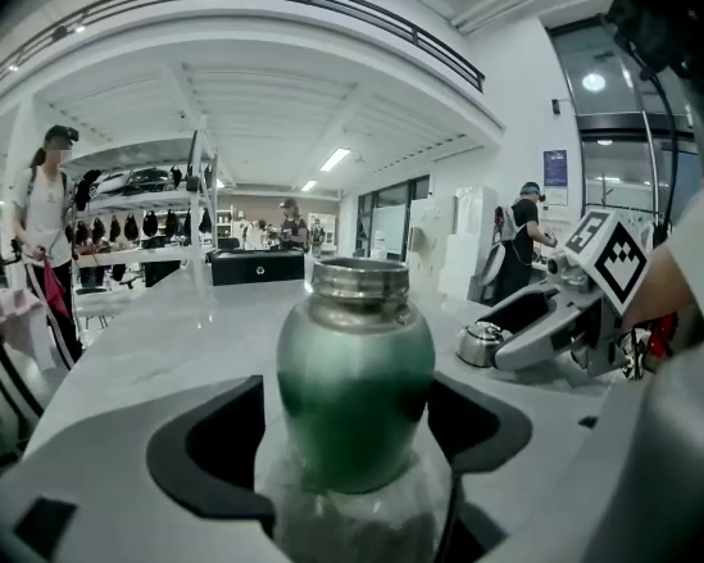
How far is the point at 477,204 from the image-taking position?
2.260 meters

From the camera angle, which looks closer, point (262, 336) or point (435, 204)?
point (262, 336)

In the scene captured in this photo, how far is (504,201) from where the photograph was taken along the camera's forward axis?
7.239 feet

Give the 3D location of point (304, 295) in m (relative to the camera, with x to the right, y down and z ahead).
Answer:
(-0.097, 0.029, 0.388)

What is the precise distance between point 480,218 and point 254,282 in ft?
9.155

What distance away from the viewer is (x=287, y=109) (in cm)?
207.0

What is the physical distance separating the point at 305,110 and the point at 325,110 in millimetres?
269

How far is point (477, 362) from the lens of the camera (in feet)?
0.588

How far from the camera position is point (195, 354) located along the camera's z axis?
0.563ft

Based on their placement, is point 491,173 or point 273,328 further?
point 491,173

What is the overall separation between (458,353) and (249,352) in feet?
0.777

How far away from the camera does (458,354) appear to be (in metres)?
0.202

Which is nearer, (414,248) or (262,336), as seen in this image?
(262,336)

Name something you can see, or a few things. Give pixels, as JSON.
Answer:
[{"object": "green steel travel cup", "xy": [355, 389]}]

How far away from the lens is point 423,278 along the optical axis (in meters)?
3.261

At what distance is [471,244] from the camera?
2.293 m

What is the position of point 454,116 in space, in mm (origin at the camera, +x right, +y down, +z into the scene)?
(1188, -1912, 1680)

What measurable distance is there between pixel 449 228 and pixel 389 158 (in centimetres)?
230.3
